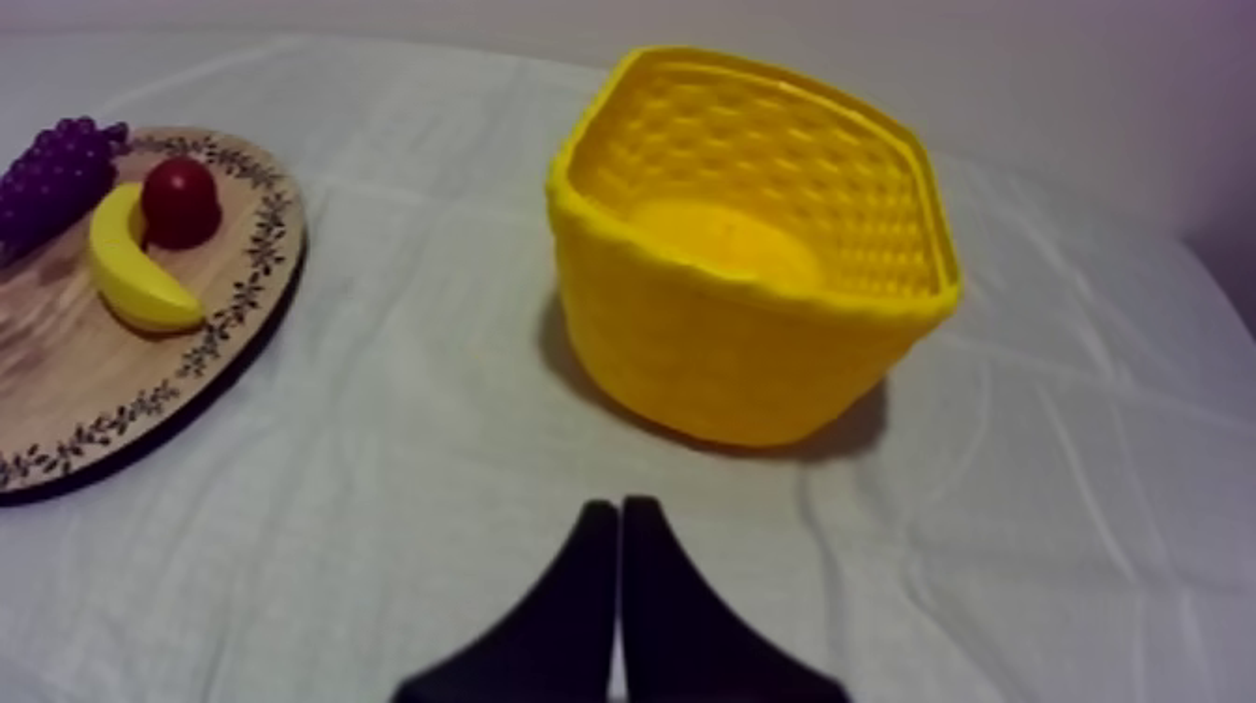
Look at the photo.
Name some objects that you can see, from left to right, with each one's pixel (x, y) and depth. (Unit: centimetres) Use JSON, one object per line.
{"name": "purple toy grape bunch", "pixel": [68, 169], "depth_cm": 32.9}
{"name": "round wooden tray", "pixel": [81, 391], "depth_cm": 27.0}
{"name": "yellow toy banana", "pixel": [135, 288], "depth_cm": 28.6}
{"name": "red toy apple", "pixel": [178, 202], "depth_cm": 33.1}
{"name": "yellow basket", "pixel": [746, 249], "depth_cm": 44.8}

